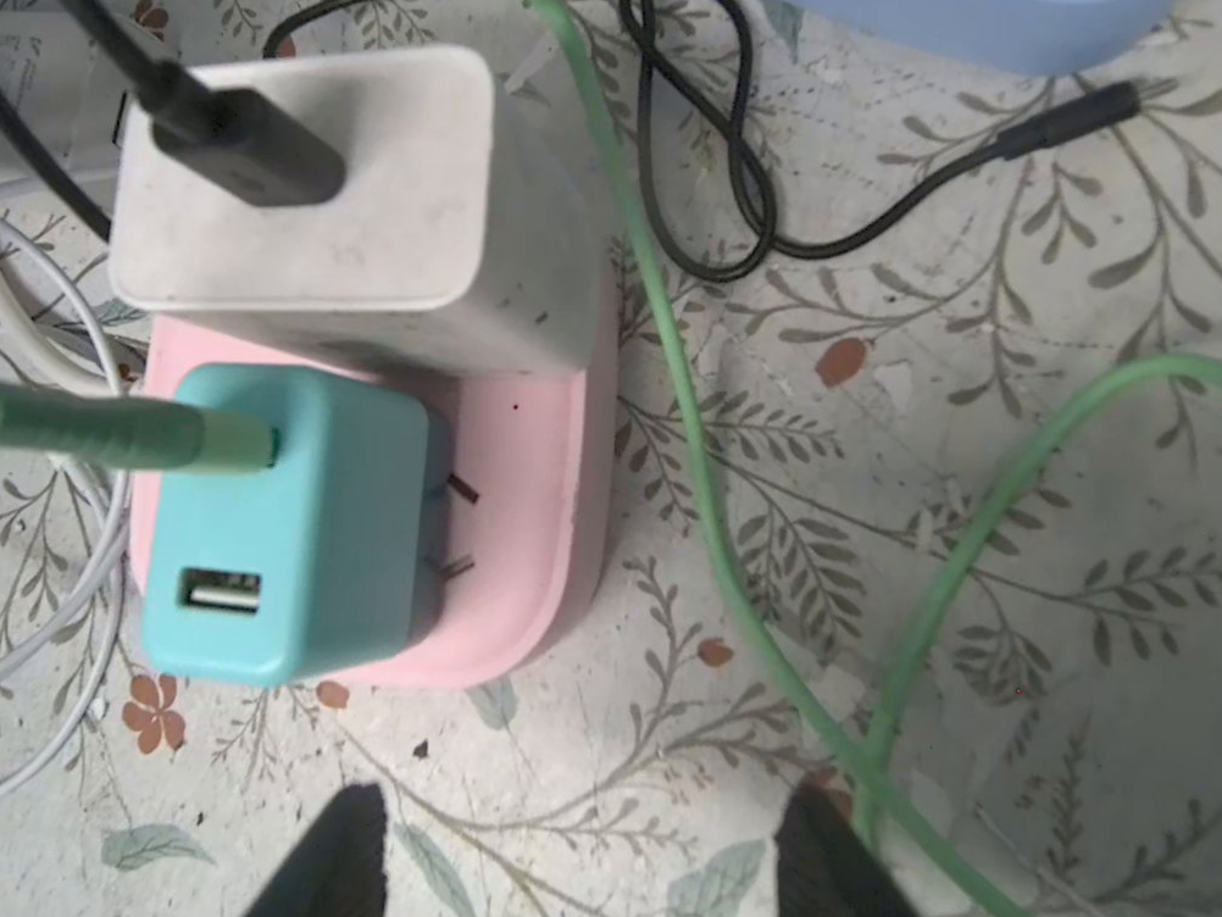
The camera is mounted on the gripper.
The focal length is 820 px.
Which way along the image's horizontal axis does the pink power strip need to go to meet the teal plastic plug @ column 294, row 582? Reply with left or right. left
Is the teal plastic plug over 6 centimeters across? no
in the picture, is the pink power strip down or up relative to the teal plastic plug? up
